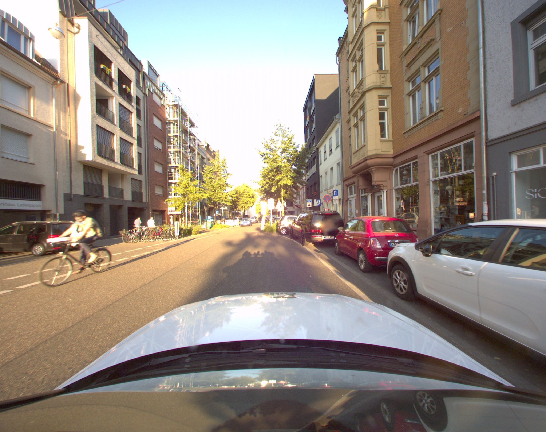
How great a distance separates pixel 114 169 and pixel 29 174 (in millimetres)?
5665

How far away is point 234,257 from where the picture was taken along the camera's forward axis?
7465mm

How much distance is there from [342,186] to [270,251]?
12.0m

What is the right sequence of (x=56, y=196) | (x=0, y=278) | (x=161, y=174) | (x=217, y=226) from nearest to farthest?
(x=0, y=278) < (x=56, y=196) < (x=161, y=174) < (x=217, y=226)

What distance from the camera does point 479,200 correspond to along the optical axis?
6499 millimetres

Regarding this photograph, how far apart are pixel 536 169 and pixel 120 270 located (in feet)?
41.9

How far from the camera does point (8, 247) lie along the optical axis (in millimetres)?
9968

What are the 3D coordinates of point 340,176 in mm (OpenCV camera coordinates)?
(5932, -3507, 18913)

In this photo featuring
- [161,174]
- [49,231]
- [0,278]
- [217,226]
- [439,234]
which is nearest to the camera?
[439,234]

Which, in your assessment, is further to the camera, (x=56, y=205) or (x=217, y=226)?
(x=217, y=226)

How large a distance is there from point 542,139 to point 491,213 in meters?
2.12

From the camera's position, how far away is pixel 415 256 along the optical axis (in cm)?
336

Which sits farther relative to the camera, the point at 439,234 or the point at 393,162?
the point at 393,162

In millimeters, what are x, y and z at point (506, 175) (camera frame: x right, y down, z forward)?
(6487, -1103, 5765)

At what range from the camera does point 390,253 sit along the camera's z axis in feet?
13.4

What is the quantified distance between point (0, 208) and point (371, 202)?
20.1m

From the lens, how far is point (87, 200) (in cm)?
1504

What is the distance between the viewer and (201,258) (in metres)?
7.43

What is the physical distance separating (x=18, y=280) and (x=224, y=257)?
5.57 metres

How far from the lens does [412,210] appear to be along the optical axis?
10.6m

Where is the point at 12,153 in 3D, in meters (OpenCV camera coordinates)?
(-14.15, -3.23, 10.92)

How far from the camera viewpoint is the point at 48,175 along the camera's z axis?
12426 millimetres
